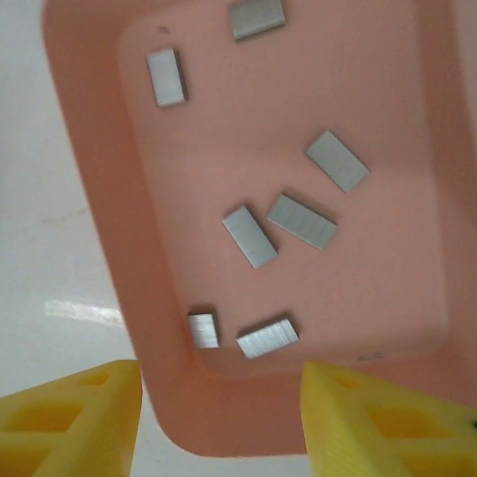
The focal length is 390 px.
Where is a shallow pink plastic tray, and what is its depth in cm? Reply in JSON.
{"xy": [93, 197], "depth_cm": 13.5}
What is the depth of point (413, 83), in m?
0.146
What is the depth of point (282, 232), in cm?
16.9
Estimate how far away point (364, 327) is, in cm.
17.2
